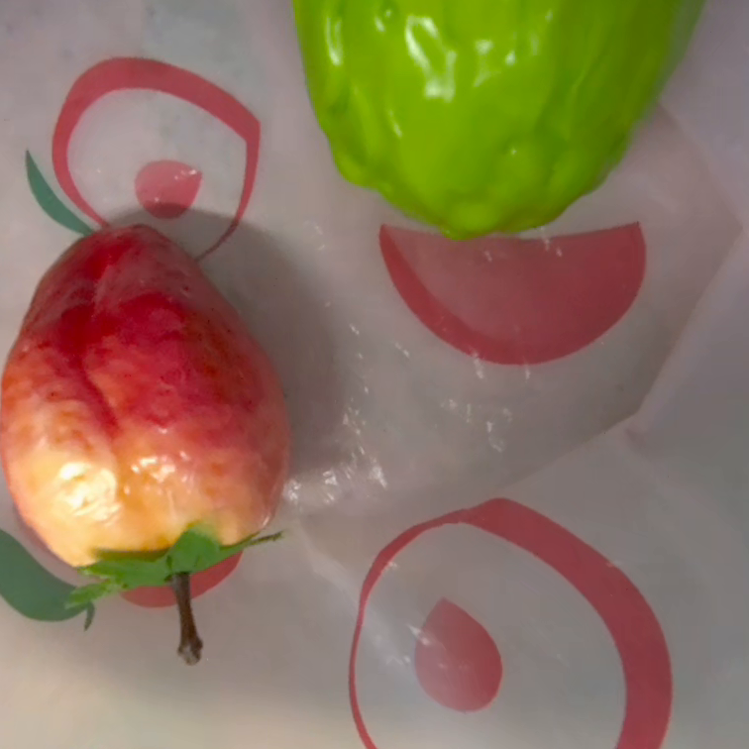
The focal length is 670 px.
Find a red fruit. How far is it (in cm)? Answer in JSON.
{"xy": [142, 394], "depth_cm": 12.7}
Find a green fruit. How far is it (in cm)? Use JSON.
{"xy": [500, 30], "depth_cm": 9.5}
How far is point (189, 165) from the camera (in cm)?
15.8
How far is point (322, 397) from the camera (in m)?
0.165
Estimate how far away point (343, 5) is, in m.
0.104
